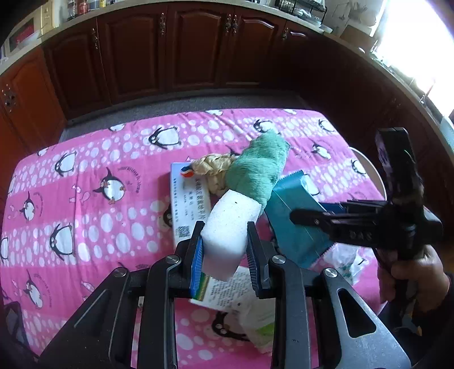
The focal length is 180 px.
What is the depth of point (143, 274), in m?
0.07
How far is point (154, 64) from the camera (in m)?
0.84
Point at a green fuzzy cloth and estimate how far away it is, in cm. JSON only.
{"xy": [254, 173], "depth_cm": 18.3}
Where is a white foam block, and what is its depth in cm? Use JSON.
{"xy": [224, 232], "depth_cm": 10.4}
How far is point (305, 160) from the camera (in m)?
0.30
